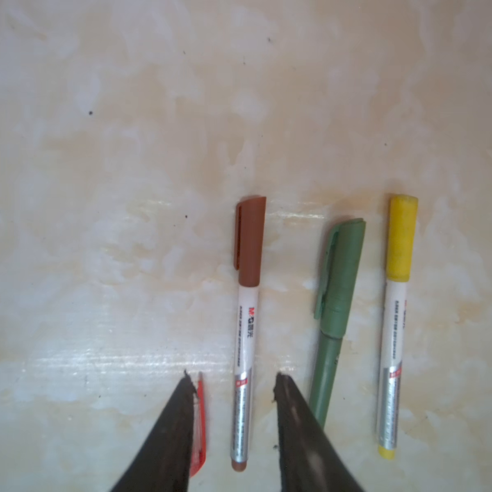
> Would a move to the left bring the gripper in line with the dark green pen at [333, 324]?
no
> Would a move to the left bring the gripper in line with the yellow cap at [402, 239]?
no
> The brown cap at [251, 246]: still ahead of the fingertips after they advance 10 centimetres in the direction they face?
no
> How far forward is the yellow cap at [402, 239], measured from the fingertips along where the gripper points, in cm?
6.1
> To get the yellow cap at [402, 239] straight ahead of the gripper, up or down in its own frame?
up
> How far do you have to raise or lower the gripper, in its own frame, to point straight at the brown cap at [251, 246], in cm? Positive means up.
2.2
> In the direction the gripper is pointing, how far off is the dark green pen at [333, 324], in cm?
4.5
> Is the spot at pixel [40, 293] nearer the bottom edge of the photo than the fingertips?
no
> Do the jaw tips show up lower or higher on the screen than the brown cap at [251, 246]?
lower
